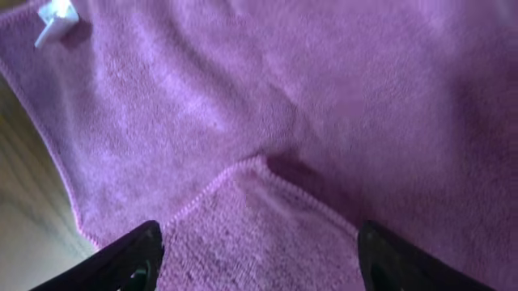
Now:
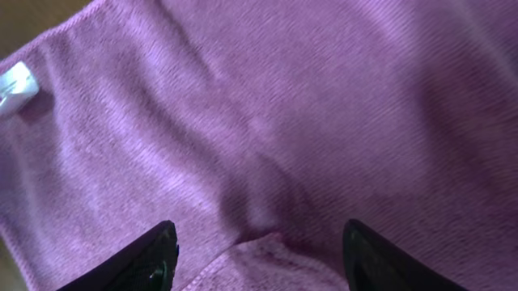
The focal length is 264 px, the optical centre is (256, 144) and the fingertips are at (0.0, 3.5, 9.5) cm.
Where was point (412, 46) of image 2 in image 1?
out of view
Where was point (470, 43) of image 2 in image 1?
out of view
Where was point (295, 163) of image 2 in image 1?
[301, 94]
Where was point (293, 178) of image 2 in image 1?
[299, 107]
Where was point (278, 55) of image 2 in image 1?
out of view
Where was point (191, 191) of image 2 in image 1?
[208, 113]
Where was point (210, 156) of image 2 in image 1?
[226, 82]
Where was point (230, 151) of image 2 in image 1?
[245, 80]
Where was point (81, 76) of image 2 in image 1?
[116, 6]
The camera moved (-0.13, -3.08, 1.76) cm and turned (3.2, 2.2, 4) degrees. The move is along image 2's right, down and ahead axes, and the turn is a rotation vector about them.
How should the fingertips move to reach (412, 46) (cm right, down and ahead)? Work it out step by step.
In image 1: out of view, so can't triangulate
Estimated depth ≈ 12.7 cm
Right of the camera = (x - centre x) * depth / focal length = (412 - 256) * 12.7 / 264 = 7.5 cm
Down from the camera = (y - centre y) * depth / focal length = (46 - 144) * 12.7 / 264 = -4.7 cm
From the fingertips = (right, down, depth) - fingertips = (7.5, -4.7, 12.7) - (0.0, 3.5, 9.5) = (7.5, -8.2, 3.2) cm
Between the fingers? no
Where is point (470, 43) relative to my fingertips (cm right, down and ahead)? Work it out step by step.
In image 1: out of view, so can't triangulate
Estimated depth ≈ 12.5 cm
Right of the camera ≈ 10.3 cm
Down from the camera ≈ -4.9 cm
From the fingertips = (right, down, depth) - fingertips = (10.3, -4.9, 12.5) - (0.0, 3.5, 9.5) = (10.3, -8.4, 3.0) cm
Between the fingers? no
